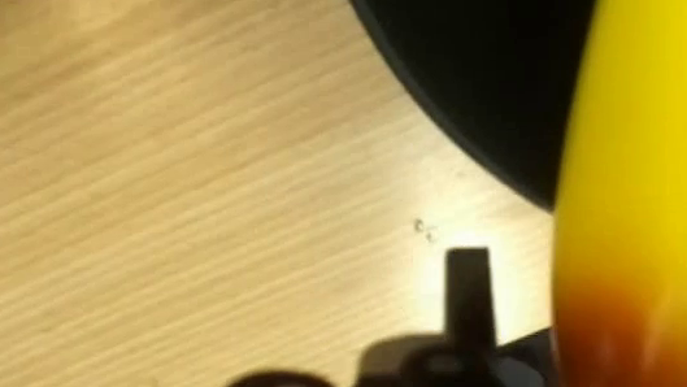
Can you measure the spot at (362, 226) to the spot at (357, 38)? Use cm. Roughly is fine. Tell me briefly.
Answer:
~5 centimetres
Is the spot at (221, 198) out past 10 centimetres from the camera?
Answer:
yes
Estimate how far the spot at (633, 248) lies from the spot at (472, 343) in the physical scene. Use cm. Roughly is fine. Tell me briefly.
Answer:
Roughly 3 centimetres in a straight line.
